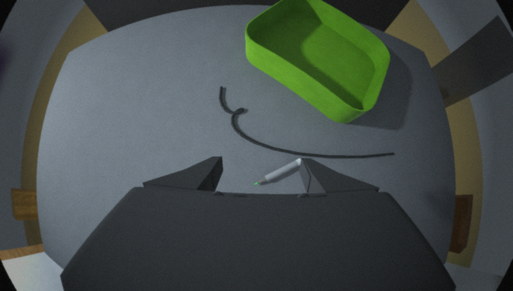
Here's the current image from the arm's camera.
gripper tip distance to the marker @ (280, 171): 0.205 meters
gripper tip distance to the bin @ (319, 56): 0.392 meters
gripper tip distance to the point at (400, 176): 0.433 meters
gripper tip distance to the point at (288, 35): 0.418 meters
